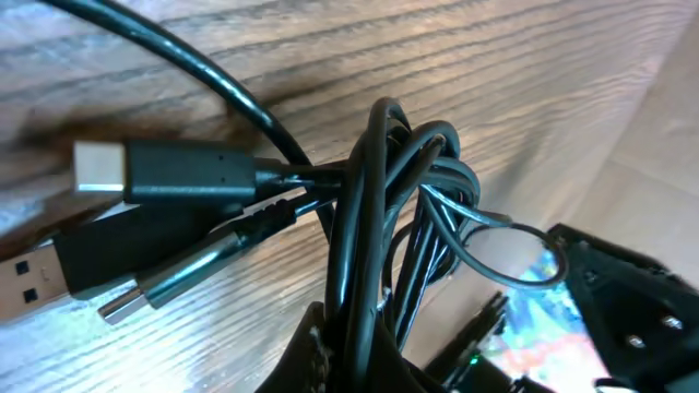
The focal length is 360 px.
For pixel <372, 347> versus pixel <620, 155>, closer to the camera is pixel <372, 347>.
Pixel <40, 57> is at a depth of sixty-one millimetres.
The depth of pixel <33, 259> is seventy millimetres.
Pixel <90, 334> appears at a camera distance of ninety-four millimetres.
